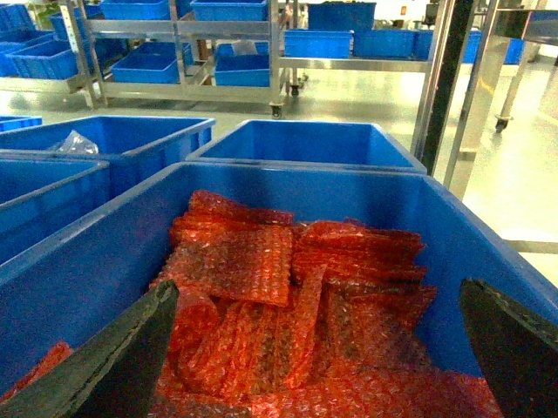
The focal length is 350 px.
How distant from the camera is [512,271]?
23.6cm

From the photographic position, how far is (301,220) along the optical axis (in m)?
0.493

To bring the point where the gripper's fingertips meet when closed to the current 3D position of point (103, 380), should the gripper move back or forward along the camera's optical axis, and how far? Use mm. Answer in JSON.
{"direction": "back", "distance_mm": 36}

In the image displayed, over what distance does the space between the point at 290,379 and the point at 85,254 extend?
0.185 metres

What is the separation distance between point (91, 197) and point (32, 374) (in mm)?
279

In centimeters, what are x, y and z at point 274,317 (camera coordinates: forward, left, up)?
(31.3, 0.9, -9.1)

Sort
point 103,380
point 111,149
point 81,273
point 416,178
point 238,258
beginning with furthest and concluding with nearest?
1. point 111,149
2. point 416,178
3. point 238,258
4. point 81,273
5. point 103,380

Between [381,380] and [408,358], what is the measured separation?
3.67 inches

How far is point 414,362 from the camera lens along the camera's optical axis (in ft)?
1.002

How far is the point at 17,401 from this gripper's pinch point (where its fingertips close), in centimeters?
6.9

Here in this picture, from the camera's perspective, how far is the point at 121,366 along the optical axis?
0.071 metres

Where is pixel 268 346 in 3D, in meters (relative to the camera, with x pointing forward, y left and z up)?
(0.279, 0.012, -0.104)

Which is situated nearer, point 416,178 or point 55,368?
point 55,368

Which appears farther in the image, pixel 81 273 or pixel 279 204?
pixel 279 204

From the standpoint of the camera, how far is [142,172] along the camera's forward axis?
1.848 feet

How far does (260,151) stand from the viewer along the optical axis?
3.050 feet

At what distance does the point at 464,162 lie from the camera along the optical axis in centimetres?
71.7

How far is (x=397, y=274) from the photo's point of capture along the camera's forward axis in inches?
14.89

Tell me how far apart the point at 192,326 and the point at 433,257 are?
0.849ft

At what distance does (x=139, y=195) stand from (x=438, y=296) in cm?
32.6

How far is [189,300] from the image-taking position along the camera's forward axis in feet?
0.958

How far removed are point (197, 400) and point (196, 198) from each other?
0.897 feet

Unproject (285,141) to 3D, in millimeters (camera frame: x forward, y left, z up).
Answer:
(921, -4, 198)

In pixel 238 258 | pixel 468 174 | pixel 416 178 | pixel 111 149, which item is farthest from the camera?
pixel 111 149

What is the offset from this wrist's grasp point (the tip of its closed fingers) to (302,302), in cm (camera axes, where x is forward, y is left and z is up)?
(21.8, -0.7, -5.6)

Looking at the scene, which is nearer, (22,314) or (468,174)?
(22,314)

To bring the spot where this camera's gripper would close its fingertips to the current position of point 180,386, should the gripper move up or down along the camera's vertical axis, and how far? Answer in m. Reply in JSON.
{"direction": "down", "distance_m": 0.092}
